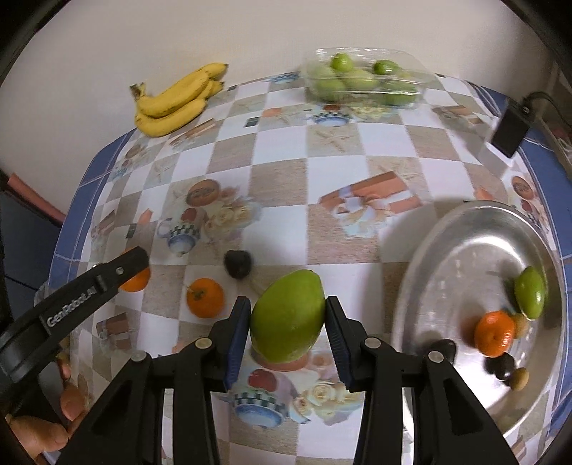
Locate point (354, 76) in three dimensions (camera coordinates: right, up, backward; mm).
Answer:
(89, 216, -207)

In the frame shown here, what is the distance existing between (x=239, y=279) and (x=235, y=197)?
94 millimetres

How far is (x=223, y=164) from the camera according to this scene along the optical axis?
262 millimetres

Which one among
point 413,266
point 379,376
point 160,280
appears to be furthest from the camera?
point 160,280

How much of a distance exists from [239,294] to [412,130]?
0.921 feet

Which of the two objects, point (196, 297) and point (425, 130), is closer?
point (196, 297)

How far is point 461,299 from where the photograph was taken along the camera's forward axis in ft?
0.473

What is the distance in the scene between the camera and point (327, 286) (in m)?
0.181

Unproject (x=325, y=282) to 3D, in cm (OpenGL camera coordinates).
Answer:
(3.5, -3.1, -18.3)

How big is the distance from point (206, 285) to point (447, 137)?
0.334 m

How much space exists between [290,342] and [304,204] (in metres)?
0.145

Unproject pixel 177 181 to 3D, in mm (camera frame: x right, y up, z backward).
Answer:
(-152, 91, -275)

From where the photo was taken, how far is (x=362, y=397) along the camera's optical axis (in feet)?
0.457

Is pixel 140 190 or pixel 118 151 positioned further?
pixel 118 151

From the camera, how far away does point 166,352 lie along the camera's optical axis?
0.191m

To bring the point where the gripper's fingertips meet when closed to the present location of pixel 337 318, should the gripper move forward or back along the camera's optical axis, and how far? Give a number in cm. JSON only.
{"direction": "back", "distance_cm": 3.8}

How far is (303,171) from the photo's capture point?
22.7 cm

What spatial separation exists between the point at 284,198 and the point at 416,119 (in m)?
0.218

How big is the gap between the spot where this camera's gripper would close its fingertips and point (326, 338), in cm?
6.3

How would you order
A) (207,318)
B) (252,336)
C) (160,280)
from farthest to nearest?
1. (160,280)
2. (207,318)
3. (252,336)

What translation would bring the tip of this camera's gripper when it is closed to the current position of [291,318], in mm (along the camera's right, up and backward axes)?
(2, 2, 30)

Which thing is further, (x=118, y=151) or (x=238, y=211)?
(x=118, y=151)

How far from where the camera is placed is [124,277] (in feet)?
0.401

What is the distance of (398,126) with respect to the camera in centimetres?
22.4

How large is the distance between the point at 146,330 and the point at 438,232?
12.24 inches

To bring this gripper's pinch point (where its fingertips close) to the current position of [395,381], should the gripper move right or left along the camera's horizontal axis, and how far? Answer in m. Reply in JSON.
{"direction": "right", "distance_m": 0.034}

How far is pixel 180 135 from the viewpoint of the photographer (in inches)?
12.97
